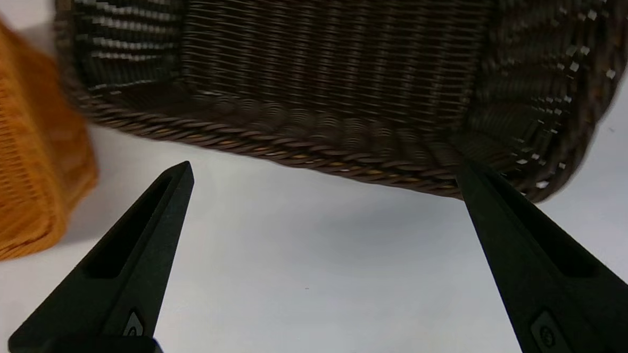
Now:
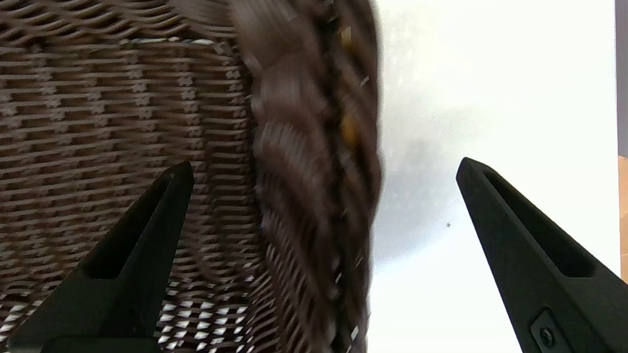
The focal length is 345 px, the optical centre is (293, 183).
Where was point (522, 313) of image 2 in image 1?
on the gripper
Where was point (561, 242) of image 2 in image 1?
on the gripper
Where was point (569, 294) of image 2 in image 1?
on the gripper
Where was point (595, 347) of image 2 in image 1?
on the gripper
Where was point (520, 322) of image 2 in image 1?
on the gripper
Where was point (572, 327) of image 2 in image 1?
on the gripper
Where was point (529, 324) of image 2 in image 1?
on the gripper
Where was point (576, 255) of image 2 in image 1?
on the gripper
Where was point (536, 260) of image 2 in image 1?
on the gripper
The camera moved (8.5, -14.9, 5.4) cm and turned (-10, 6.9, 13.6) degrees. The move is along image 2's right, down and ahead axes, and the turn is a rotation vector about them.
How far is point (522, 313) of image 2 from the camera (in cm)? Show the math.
In image 1: it moves with the camera, so can't triangulate
Depth ≈ 8.7 cm
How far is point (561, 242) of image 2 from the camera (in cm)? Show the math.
In image 1: it moves with the camera, so can't triangulate
Depth ≈ 8.5 cm
